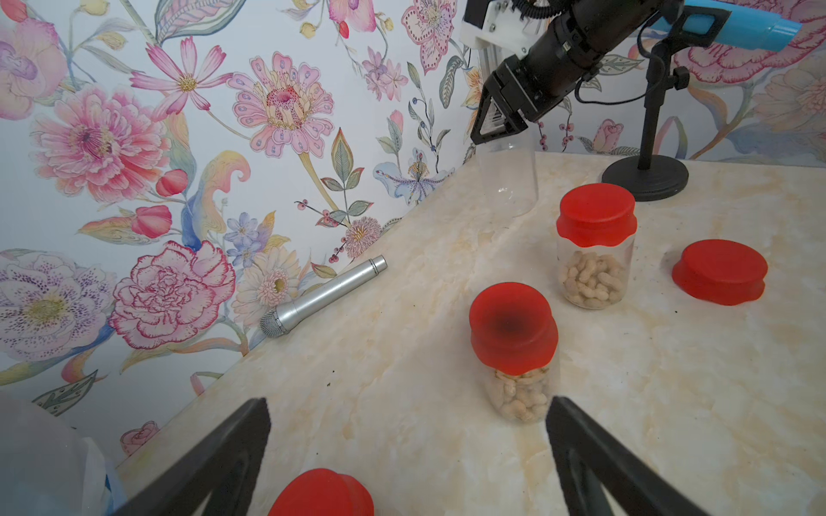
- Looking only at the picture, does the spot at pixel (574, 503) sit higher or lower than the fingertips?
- lower
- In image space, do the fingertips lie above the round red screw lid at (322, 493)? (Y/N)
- Y
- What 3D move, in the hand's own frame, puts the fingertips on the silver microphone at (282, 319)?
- left: 0.211m / down: 0.225m / forward: 0.321m
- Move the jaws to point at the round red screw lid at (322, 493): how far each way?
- left: 0.058m / down: 0.134m
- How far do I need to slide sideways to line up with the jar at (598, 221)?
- right: 0.180m
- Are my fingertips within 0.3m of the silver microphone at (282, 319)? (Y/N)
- N
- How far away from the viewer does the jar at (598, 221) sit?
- 0.275m
